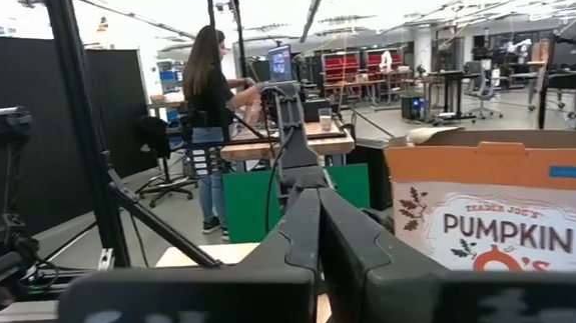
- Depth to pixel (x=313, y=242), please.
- That's 71 millimeters.
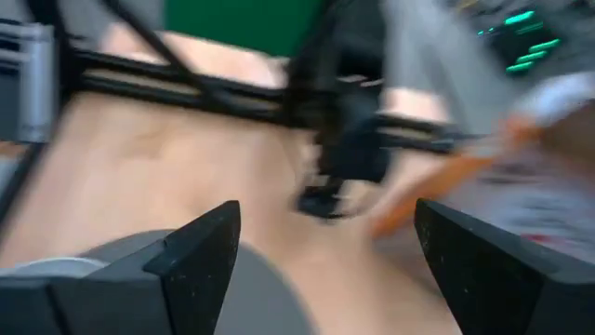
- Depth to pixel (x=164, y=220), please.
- That's 405 millimeters.
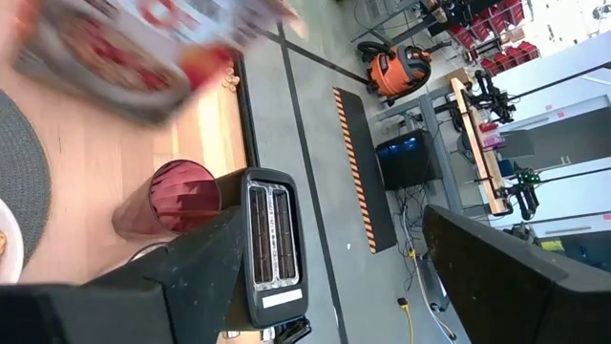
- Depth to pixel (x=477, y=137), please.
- That's 2739 millimeters.
